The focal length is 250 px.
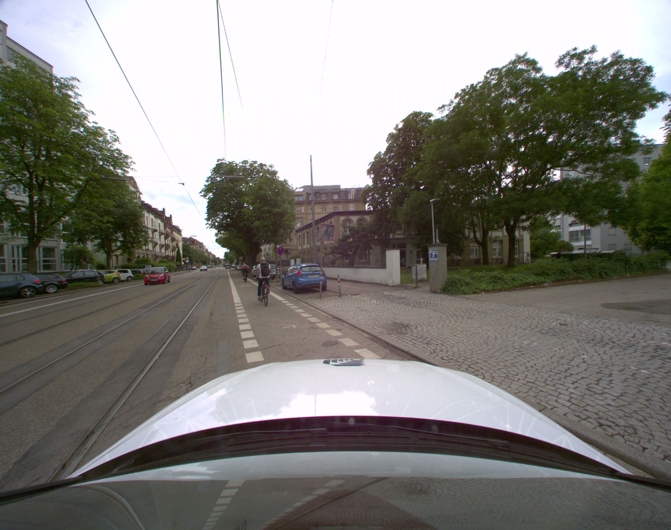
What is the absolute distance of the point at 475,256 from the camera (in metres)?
33.4

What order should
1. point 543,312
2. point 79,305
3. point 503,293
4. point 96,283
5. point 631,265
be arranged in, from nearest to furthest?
1. point 543,312
2. point 503,293
3. point 79,305
4. point 631,265
5. point 96,283

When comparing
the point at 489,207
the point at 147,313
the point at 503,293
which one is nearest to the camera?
the point at 147,313

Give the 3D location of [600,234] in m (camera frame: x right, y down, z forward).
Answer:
(47.82, -5.36, 46.17)

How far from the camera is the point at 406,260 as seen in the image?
31786 millimetres

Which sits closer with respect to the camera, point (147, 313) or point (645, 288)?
point (147, 313)

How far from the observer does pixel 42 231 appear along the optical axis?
1831 centimetres

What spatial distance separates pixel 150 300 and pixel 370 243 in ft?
63.4

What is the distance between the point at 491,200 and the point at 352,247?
15.7 metres

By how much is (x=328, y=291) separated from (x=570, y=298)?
8.95 m

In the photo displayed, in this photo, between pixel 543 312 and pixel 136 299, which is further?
pixel 136 299

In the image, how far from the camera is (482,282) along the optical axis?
1002 cm

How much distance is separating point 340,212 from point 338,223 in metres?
1.38

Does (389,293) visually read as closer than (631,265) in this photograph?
Yes

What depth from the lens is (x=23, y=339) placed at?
5396 mm

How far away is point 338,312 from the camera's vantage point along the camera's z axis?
25.3ft

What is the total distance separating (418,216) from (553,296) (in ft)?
38.3

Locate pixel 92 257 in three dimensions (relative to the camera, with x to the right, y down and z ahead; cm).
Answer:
(-3410, -86, 3450)

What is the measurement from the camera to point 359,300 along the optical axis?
30.8 feet

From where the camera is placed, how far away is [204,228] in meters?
39.6

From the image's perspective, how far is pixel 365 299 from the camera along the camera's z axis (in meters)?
9.50

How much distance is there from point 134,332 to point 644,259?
2556cm

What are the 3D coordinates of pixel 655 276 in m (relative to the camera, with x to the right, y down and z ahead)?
(17.14, 0.69, 13.65)
